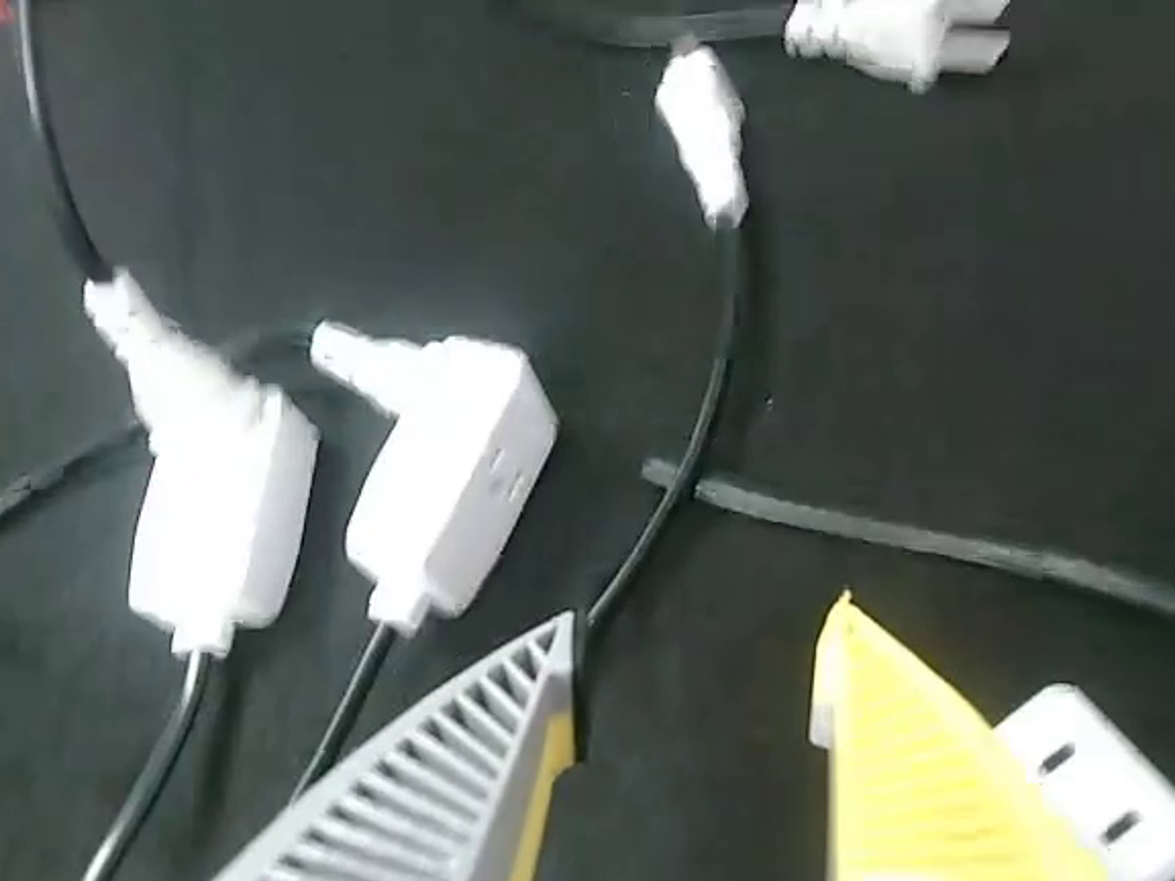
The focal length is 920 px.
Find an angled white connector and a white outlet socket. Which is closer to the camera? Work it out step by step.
Angled white connector: pixel (451, 465), depth ≈ 18.4 cm
White outlet socket: pixel (1110, 806), depth ≈ 14.9 cm
Compare the depths: 14.9 < 18.4
Closer: white outlet socket
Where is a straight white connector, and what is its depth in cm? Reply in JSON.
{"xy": [213, 500], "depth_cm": 19.6}
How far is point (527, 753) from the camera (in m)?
0.10
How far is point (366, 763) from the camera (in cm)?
9.4
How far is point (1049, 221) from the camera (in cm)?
21.5
